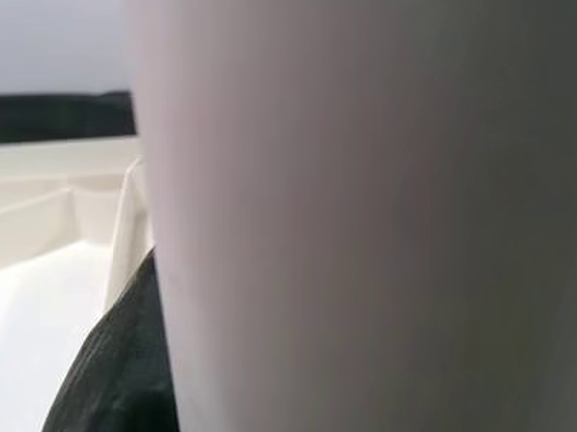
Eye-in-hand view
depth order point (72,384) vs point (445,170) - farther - point (72,384)
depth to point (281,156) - 4.7 cm
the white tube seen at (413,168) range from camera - 4.5 cm
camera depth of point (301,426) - 6.1 cm
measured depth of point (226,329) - 5.8 cm
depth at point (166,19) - 4.9 cm
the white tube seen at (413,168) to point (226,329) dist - 2.6 cm
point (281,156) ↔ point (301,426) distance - 2.9 cm
